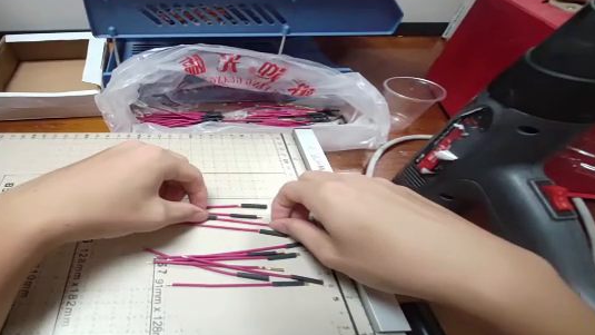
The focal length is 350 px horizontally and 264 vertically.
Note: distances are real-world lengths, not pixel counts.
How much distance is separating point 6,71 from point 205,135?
0.35 metres

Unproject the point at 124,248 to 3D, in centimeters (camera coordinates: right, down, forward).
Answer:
(-11.7, 7.4, 22.2)

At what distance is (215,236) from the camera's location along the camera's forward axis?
0.25 m

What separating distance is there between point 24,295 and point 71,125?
0.28 m

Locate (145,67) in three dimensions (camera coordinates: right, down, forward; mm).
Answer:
(-151, -134, 329)

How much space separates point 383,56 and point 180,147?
0.52m

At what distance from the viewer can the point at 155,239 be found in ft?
0.77

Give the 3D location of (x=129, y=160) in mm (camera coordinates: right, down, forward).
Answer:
(-94, -5, 183)

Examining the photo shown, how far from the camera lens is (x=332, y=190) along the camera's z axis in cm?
21.1

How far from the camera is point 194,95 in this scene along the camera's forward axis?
0.44m

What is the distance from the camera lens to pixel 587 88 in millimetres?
257

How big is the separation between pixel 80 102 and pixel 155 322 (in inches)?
12.58

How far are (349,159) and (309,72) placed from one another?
137mm

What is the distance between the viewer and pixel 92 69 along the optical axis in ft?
1.27

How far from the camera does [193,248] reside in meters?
0.24

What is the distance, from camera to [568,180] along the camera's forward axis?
1.455 ft

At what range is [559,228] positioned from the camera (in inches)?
11.55
